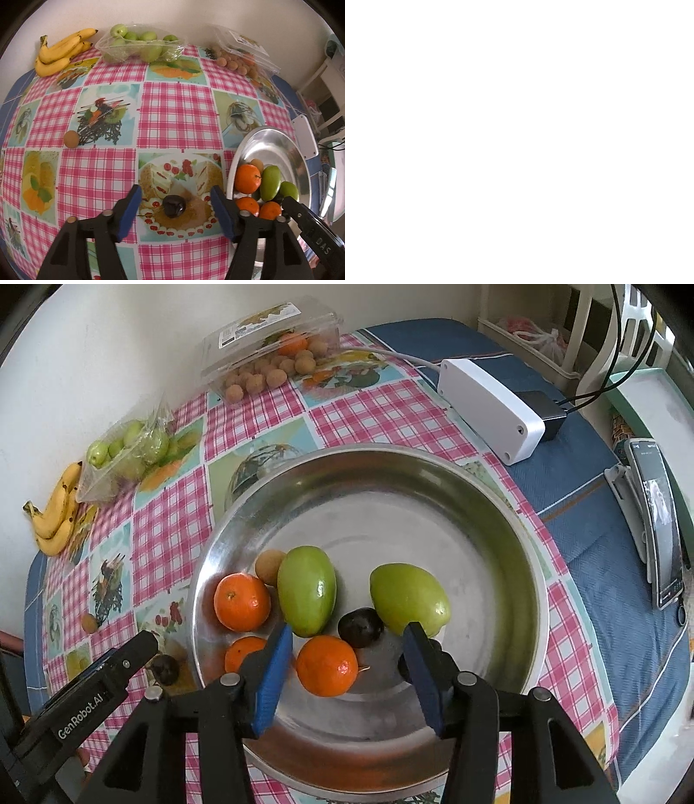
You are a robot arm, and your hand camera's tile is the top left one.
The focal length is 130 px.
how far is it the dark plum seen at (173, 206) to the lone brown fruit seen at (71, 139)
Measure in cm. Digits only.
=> 15.8
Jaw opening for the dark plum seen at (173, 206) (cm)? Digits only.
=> 2.7
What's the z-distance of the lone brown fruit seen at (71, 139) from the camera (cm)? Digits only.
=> 13.8
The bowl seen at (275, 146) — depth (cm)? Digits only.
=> 19.8
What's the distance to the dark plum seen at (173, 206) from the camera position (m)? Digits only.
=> 0.136
